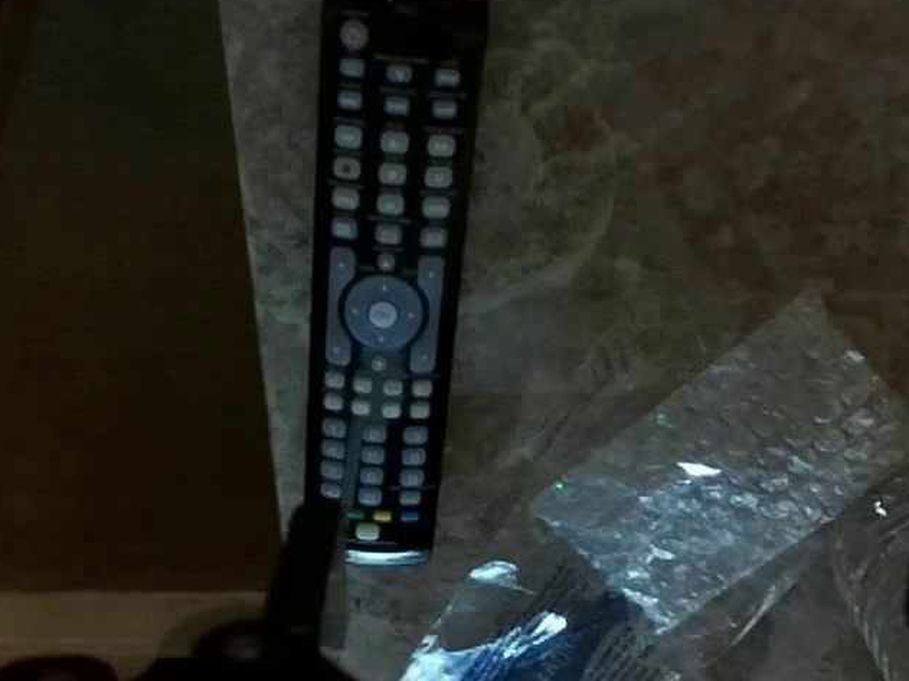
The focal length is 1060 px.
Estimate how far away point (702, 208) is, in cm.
35.1
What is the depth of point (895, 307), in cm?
36.4
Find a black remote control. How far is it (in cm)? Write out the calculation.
Pixel: (406, 9)
Edge pixels: (315, 257), (460, 270)
Size in pixels = sqrt((460 - 315)**2 + (270 - 257)**2) = 146 px
Real size ~ 4.6 cm
Depth = focal length * real size / size in pixels = 1060 * 4.6 / 146 = 33.4 cm
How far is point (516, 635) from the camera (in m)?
0.420
